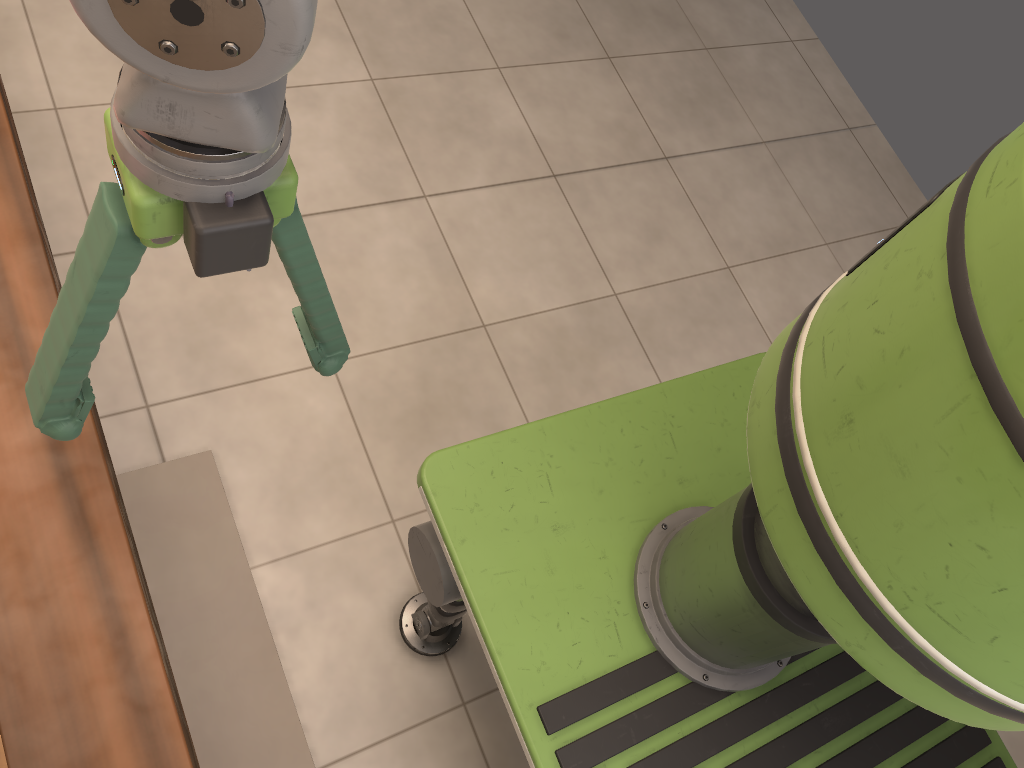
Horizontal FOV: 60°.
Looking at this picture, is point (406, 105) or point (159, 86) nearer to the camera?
point (159, 86)

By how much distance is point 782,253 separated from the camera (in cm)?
197.6

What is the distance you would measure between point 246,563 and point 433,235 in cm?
71.6

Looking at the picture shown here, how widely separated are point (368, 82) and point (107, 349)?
78.6cm

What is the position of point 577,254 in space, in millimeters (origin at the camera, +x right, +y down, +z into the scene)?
(133, -263, 1786)

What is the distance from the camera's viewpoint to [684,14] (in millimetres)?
2254

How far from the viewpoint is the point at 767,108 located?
2.190m

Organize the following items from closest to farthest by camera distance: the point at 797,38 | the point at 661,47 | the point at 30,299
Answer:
1. the point at 30,299
2. the point at 661,47
3. the point at 797,38

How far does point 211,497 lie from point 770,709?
85.7cm

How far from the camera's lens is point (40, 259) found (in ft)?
2.017

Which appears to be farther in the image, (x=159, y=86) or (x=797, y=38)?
(x=797, y=38)

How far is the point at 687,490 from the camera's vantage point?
999 mm

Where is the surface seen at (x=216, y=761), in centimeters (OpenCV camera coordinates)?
(-39.8, 50.8, 118.4)

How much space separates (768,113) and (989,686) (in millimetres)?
1905

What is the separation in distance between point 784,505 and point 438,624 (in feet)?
2.624

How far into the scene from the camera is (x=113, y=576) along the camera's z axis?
1.773ft

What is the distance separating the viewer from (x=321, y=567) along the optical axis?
1347 millimetres

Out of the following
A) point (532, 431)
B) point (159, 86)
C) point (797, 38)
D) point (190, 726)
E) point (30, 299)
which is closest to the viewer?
point (159, 86)

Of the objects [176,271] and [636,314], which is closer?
[176,271]

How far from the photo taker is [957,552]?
467mm

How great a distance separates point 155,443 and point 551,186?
948mm

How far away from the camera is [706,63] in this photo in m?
2.193

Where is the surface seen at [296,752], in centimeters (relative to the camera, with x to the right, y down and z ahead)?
(-29.9, 51.1, 121.9)
